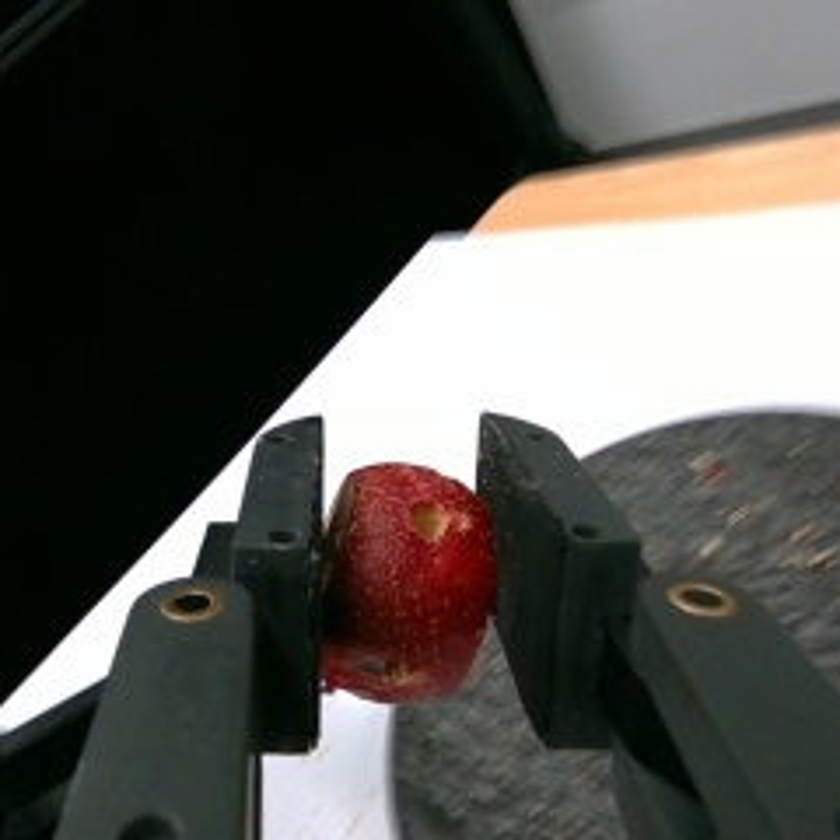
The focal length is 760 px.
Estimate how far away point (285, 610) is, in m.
0.076
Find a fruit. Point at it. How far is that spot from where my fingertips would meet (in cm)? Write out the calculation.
Where the fingertips would meet: pixel (402, 463), depth: about 11.2 cm
Fruit: pixel (407, 561), depth: about 9.0 cm
Forward = object depth - fingertip depth = 9.0 - 11.2 = -2.2 cm
Right of the fingertips: about -0.1 cm
Down from the fingertips: about 1.0 cm
Straight-line distance = sqrt(forward^2 + right^2 + down^2) = sqrt((-2.2)^2 + (-0.1)^2 + 1.0^2) = 2.4 cm
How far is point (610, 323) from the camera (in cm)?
39.9
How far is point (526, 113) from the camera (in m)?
1.169
